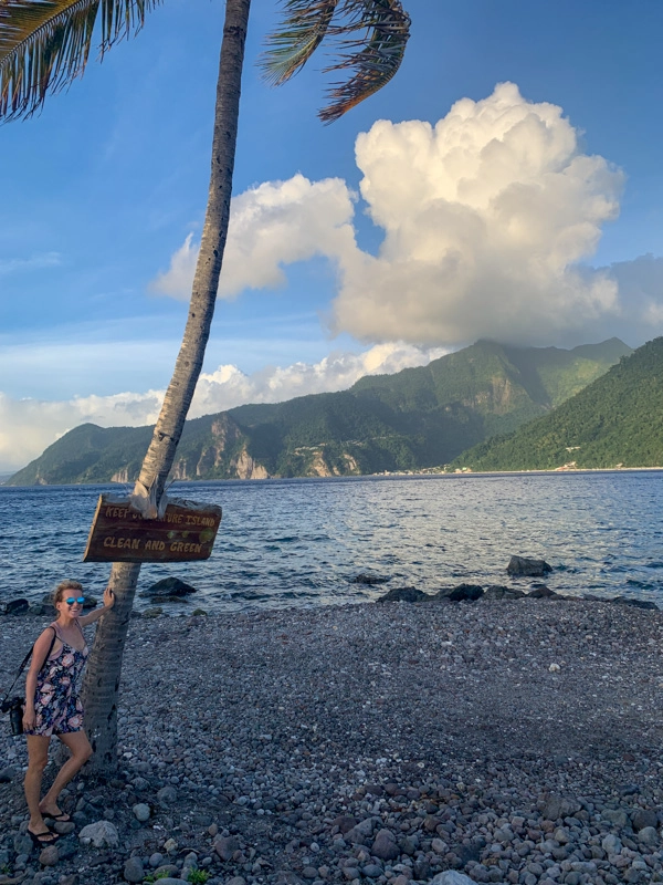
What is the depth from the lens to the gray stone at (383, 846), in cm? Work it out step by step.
Opposite edges: (385, 828), (385, 860)
Real span parallel to the image plane ≈ 29.8 cm
Apparent span = 860 - 828 = 32 px
Focal length ≈ 580 px
Distance = focal length * real span / apparent span = 580 * 29.8 / 32 = 540.1 cm
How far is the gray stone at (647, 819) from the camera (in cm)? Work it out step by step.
Opposite edges: (631, 820), (659, 820)
Real span parallel to the image plane ≈ 28.3 cm
Apparent span = 659 - 631 = 28 px
Distance = focal length * real span / apparent span = 580 * 28.3 / 28 = 586.2 cm
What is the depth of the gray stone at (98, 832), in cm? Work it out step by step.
Opposite edges: (78, 834), (118, 834)
Real span parallel to the image plane ≈ 34.4 cm
Apparent span = 118 - 78 = 40 px
Distance = focal length * real span / apparent span = 580 * 34.4 / 40 = 498.8 cm
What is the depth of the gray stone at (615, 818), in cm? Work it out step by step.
Opposite edges: (601, 818), (627, 818)
Real span parallel to the image plane ≈ 27.5 cm
Apparent span = 627 - 601 = 26 px
Distance = focal length * real span / apparent span = 580 * 27.5 / 26 = 613.5 cm
